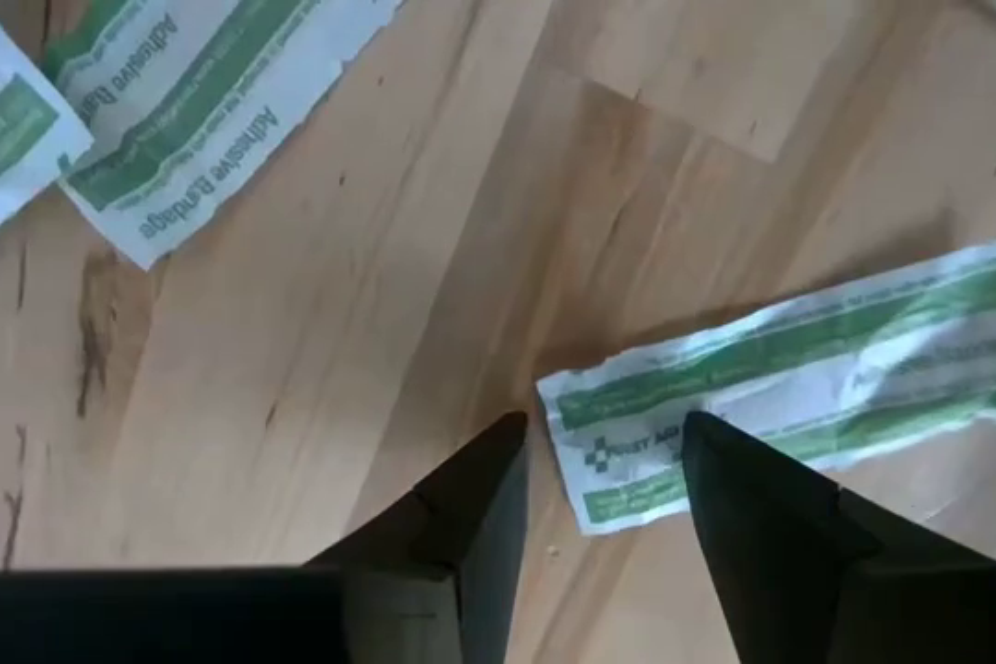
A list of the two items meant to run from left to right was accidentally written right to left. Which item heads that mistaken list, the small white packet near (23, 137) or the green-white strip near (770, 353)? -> the green-white strip
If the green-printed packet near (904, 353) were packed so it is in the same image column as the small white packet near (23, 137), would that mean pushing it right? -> no
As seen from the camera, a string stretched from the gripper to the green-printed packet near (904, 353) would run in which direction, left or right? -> right
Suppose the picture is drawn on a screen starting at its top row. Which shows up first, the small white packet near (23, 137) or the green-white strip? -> the small white packet
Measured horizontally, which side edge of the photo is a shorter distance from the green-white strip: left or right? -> right
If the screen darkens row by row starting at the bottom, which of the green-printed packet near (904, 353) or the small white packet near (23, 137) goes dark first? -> the green-printed packet
